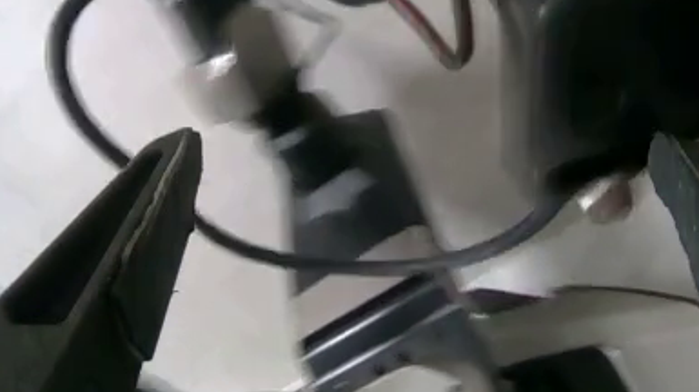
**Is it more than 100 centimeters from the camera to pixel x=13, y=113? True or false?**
false

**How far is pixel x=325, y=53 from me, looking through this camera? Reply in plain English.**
Depth: 72.2 centimeters.

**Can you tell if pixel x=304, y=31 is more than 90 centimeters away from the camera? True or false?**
false

